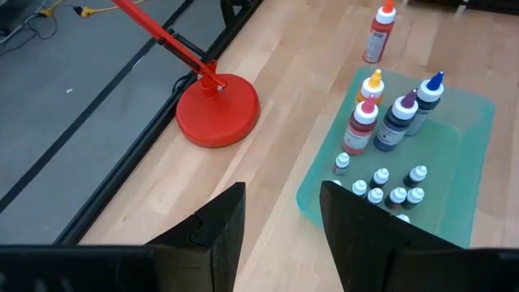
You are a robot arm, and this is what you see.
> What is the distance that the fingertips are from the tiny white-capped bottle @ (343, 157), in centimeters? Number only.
27.9
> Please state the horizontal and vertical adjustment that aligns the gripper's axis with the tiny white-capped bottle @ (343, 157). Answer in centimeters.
10.3 right, then 8.2 down
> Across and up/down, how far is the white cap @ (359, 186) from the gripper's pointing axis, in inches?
4.6 right, then 4.3 down
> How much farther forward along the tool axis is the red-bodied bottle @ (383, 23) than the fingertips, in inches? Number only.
14.9
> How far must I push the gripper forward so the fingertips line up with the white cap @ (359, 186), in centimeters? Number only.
21.1
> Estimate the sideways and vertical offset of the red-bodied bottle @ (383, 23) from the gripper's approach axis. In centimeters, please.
18.8 right, then 10.2 up
